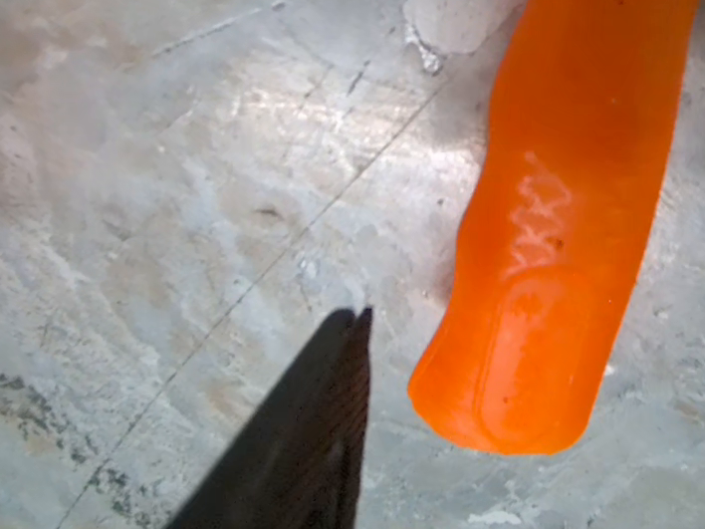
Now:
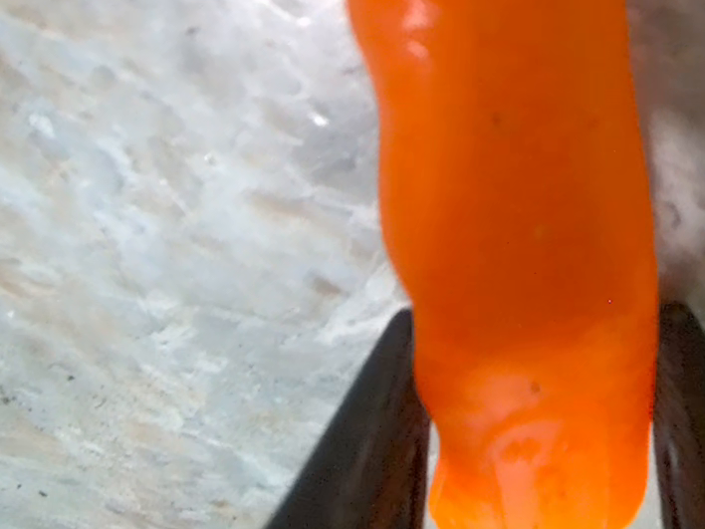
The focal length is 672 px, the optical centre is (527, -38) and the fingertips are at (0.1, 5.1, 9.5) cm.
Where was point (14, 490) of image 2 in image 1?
out of view
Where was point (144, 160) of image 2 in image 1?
[375, 295]
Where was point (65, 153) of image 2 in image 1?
[317, 290]
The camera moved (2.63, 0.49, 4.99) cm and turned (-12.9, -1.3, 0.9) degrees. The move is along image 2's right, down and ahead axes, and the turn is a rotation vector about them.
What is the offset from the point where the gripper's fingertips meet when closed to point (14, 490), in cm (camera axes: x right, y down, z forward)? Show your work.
In image 1: out of view, so can't triangulate
Depth by eye: about 16.4 cm
Right of the camera: about -12.6 cm
Down from the camera: about 12.1 cm
Offset = (right, down, depth) - fingertips = (-12.6, 12.1, 16.4) - (0.1, 5.1, 9.5) = (-12.7, 7.0, 6.9) cm
Would closing now pinch that exact spot? no
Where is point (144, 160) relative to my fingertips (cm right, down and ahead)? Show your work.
In image 1: (375, 295)
Lens distortion: small
With the camera's turn undone = (375, 295) rotated by (12.9, 1.3, -0.9) degrees = (406, 124)
Shift in x = 406 - 144 = 262 px
Pixels from centre = 406 - 527 = -121 px
Depth = (focal length * move right - pixels from centre * move ahead) / shift = (672 * 2.63 - (-121) * 4.99) / 262 = (1767.36 - (-603.79)) / 262 = 2371.15 / 262 = 9.1 cm
Right of the camera: about -5.2 cm
Down from the camera: about 2.5 cm
Offset = (right, down, depth) - fingertips = (-5.2, 2.5, 9.1) - (0.1, 5.1, 9.5) = (-5.3, -2.6, -0.4) cm
Would closing now pinch that exact spot? no
